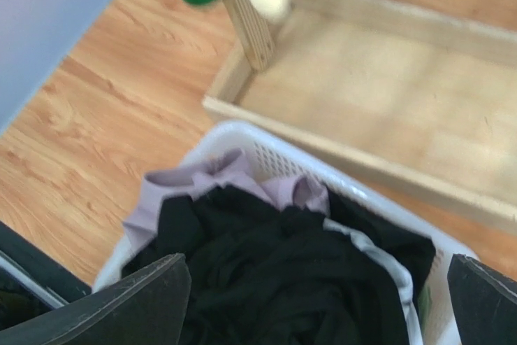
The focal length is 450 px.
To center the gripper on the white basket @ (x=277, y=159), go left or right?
Left
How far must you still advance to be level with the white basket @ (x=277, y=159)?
29.7 cm
